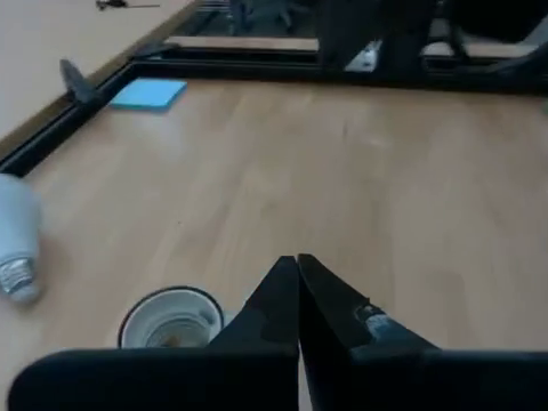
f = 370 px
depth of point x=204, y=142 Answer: Approx. 37.7 cm.
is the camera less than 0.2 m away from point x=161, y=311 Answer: Yep.
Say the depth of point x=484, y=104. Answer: Approx. 42.3 cm.
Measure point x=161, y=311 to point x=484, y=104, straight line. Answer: Approx. 42.7 cm.
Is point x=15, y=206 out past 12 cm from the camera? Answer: Yep.
